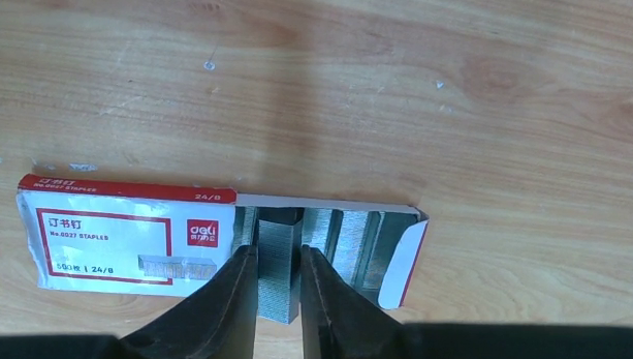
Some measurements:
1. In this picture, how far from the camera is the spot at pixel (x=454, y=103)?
I'd estimate 5.6 inches.
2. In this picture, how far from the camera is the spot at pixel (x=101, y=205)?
I'd estimate 5.2 inches.
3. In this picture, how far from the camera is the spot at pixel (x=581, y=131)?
I'd estimate 5.9 inches.
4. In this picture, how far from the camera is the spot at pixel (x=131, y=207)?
I'd estimate 5.3 inches.
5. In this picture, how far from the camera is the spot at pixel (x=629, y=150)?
I'd estimate 6.1 inches.
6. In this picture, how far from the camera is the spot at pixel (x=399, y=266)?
I'd estimate 6.3 inches.
